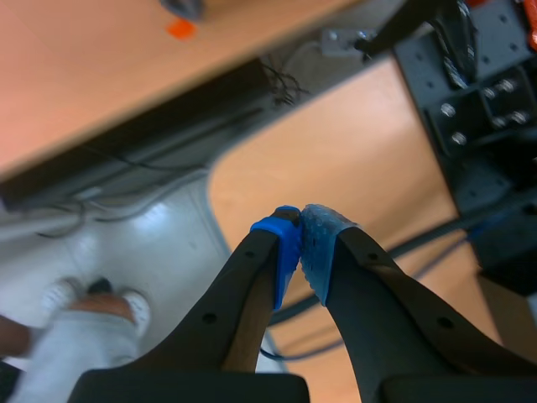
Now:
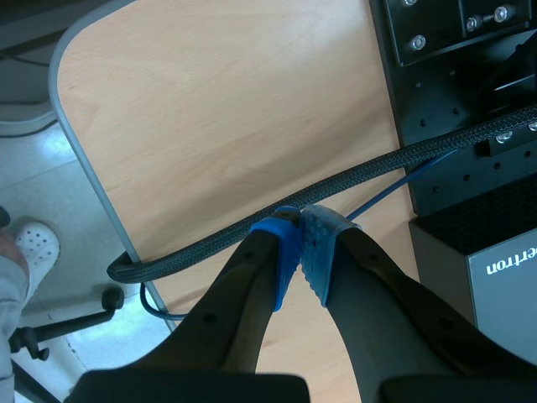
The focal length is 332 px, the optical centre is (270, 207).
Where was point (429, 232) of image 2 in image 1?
[493, 281]
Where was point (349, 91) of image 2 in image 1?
[410, 176]
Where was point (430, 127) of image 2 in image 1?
[479, 195]
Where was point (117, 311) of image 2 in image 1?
hidden
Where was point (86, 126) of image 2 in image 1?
[224, 217]
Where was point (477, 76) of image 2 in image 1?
[513, 154]
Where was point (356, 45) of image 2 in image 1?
[411, 143]
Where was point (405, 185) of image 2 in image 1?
[468, 243]
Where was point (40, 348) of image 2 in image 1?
out of view
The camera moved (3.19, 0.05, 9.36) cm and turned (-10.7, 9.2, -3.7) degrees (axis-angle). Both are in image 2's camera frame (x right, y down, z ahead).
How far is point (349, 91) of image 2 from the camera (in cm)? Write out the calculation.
In image 1: (410, 176)
Lens distortion: small
Without the rotation = (410, 176) rotated by (10.7, -9.2, 3.7) degrees = (358, 122)
Parallax in y = 122 − 91 = 31 px
Pixels from centre = 122 − 207 = -85 px
Depth = (focal length × move down − pixels from centre × move ahead) / parallax = (332 × 0.05 − (-85) × 9.36) / 31 = (16.6 − (-795.6)) / 31 = 812.2 / 31 = 26.2 cm
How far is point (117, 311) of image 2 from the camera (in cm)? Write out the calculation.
In image 1: hidden, so can't triangulate
Depth by eye ≈ 107.2 cm
